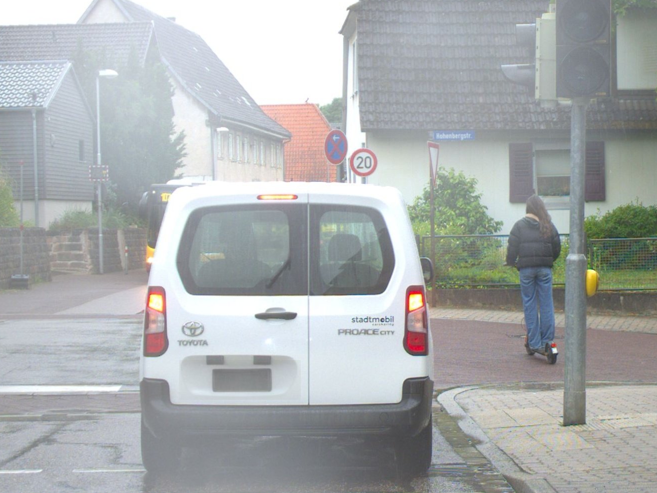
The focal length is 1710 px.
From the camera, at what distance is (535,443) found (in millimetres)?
12039

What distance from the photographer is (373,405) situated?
1000 cm

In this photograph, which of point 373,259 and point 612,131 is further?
point 612,131

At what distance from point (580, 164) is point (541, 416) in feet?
78.2

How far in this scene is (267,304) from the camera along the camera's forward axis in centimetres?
1000

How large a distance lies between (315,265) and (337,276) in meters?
0.15

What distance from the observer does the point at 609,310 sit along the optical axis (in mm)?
26425

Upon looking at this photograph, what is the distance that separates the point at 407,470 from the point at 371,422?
0.35 meters

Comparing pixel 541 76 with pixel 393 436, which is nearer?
pixel 393 436

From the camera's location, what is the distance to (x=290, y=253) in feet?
32.9

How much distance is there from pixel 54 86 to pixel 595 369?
38.2m

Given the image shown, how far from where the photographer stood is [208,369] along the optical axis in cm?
1003

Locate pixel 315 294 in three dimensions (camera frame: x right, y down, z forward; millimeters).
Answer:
(-75, 277, 9985)

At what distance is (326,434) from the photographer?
32.7 ft

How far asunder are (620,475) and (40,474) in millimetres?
3571

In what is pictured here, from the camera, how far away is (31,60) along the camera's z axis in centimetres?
6757

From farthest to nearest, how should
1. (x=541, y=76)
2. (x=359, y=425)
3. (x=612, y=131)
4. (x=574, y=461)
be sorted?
(x=612, y=131) → (x=541, y=76) → (x=574, y=461) → (x=359, y=425)

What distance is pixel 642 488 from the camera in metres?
9.26

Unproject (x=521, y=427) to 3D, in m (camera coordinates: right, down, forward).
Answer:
(1.45, 1.35, 12.87)

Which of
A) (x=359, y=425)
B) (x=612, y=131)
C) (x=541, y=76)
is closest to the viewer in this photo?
(x=359, y=425)

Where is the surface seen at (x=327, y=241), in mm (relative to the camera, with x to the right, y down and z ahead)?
(-4, -26, 10046)

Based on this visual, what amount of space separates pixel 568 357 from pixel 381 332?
923 cm
